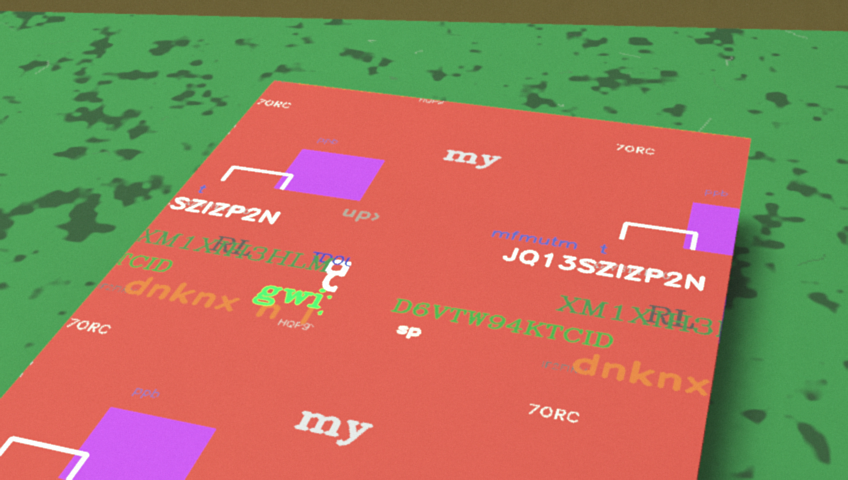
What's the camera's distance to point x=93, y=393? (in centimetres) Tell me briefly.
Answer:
Estimated at 20.6 centimeters.
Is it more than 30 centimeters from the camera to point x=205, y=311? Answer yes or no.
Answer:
no
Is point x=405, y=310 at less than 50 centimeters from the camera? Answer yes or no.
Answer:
yes
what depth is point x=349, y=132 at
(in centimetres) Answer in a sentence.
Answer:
Point x=349, y=132 sits about 27.7 centimeters away.
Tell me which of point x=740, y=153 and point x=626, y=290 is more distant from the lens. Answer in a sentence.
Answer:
Point x=740, y=153 is the more distant one.
